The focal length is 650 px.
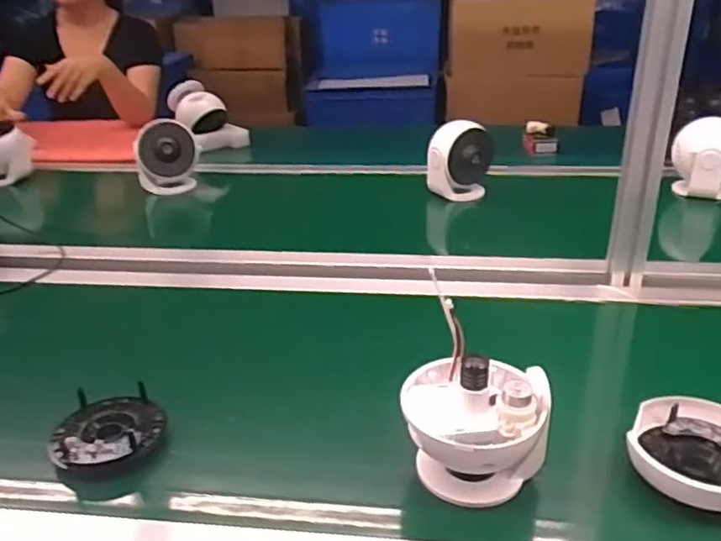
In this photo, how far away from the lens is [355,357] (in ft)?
2.515

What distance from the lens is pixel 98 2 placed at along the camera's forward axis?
208.8 centimetres

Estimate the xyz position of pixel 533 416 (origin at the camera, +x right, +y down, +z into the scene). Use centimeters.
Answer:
(13.9, 11.8, 52.8)

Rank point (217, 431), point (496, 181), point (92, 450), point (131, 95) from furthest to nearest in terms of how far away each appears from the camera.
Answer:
point (131, 95)
point (496, 181)
point (217, 431)
point (92, 450)

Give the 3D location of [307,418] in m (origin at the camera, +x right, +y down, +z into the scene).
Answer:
(-0.058, 0.163, 0.717)

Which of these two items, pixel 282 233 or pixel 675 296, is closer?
pixel 675 296

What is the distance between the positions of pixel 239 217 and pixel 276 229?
0.347ft

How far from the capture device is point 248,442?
675mm

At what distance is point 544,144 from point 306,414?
1.007 m

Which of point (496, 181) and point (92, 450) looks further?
point (496, 181)

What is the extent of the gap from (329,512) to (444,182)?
76.1 cm

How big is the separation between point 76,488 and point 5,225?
2.788ft

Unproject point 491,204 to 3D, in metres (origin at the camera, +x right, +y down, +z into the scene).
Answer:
(0.261, -0.132, 1.302)

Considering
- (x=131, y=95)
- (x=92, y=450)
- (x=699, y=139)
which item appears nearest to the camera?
(x=92, y=450)

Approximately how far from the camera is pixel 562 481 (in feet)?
3.538

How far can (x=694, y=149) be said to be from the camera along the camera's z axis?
1.166 metres

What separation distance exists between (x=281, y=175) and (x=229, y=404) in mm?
949

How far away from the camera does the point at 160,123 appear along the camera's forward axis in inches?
51.61

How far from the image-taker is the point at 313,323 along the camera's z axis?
3.003 feet

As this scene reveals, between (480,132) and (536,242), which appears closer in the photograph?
(480,132)

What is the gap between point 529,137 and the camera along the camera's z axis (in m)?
1.494

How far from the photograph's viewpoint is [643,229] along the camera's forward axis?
853 millimetres

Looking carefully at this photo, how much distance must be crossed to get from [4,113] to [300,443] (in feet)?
4.801
